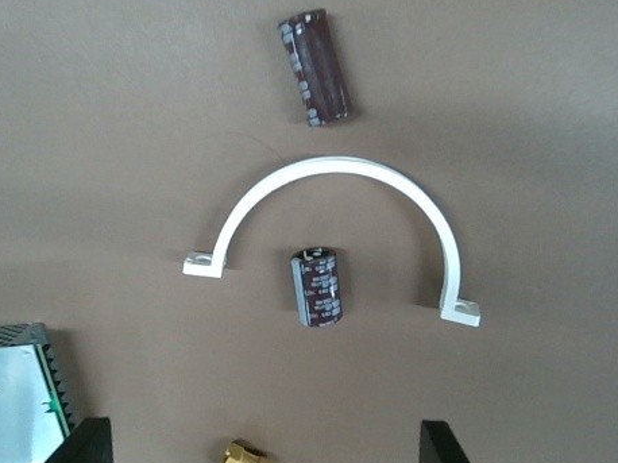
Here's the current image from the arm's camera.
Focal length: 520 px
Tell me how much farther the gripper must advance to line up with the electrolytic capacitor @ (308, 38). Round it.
14 cm.
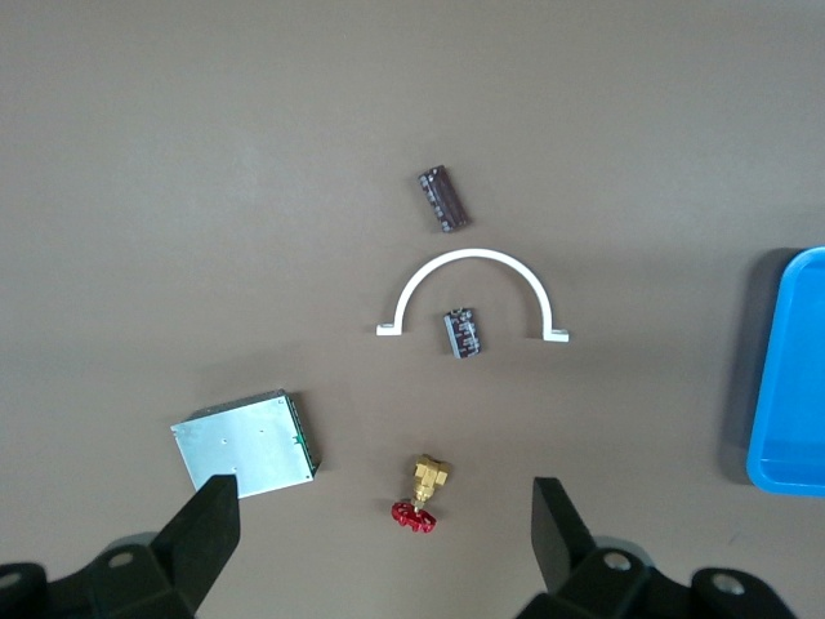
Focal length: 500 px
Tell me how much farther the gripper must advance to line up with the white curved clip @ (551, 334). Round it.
35 cm.
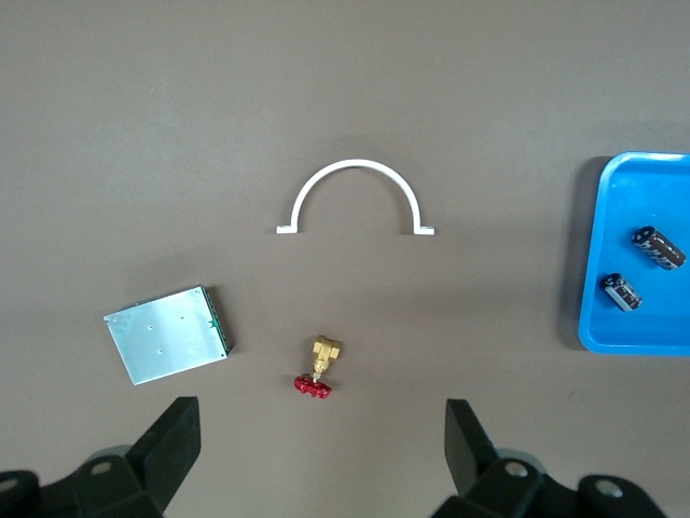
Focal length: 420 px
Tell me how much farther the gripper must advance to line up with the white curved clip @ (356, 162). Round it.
36 cm.
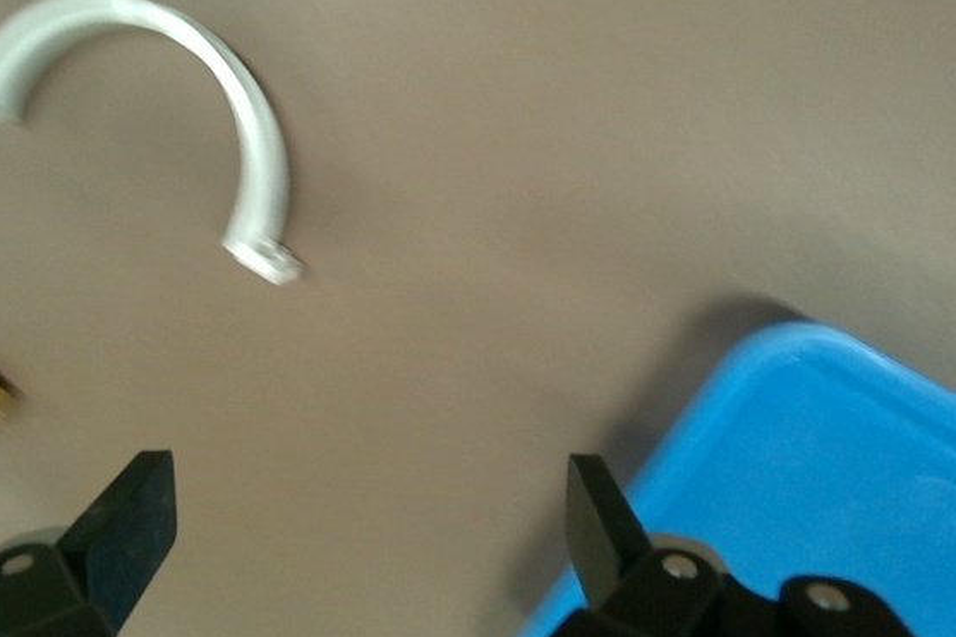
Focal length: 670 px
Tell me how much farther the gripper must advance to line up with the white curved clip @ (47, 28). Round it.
18 cm.
